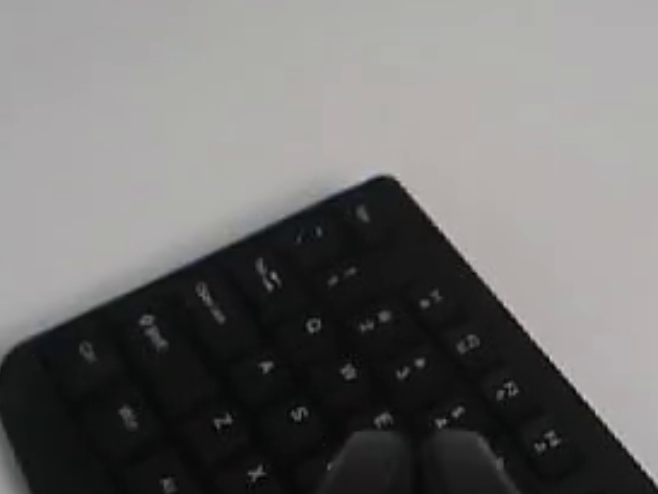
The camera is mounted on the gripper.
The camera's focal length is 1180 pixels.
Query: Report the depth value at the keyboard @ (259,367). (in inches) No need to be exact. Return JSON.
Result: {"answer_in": 13}
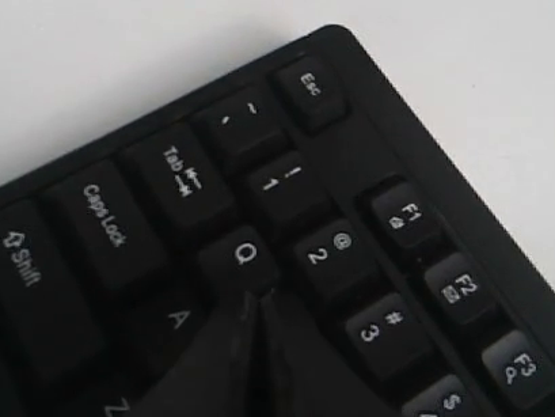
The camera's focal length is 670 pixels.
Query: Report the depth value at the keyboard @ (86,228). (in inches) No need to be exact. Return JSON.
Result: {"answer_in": 6}
